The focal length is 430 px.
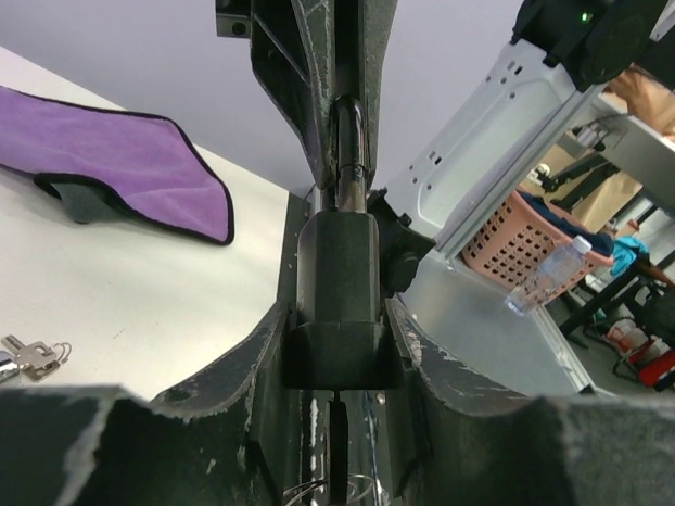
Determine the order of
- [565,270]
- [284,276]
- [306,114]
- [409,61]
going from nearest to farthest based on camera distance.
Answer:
[306,114] < [284,276] < [409,61] < [565,270]

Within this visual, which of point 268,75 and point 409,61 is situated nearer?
point 268,75

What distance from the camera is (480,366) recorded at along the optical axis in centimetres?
59.2

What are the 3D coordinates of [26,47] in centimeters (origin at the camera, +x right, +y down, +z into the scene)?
(-45.8, -30.3, 62.6)

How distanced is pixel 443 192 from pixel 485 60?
370 millimetres

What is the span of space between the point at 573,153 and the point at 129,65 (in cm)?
89.4

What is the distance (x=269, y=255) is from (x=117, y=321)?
0.216 m

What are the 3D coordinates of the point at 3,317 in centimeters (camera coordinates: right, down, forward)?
(-23.6, 4.6, 30.1)

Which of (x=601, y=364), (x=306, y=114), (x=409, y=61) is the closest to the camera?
(x=306, y=114)

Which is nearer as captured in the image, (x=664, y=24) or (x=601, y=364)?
(x=664, y=24)

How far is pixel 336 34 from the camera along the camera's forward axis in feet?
0.480

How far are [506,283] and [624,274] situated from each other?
242.3 centimetres

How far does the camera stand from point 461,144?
0.401 m

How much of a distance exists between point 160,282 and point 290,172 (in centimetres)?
40.5

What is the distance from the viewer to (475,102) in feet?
1.316

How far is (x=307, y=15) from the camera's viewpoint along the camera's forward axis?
0.453 feet

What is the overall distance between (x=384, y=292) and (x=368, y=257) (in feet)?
1.148

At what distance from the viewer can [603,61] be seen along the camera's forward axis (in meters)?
0.348

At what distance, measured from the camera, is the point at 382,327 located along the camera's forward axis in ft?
0.369

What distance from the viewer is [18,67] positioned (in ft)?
1.782

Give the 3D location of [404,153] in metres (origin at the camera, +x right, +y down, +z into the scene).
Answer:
(0.118, -0.175, 0.746)

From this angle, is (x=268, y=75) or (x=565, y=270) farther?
(x=565, y=270)

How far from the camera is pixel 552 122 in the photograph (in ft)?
2.358
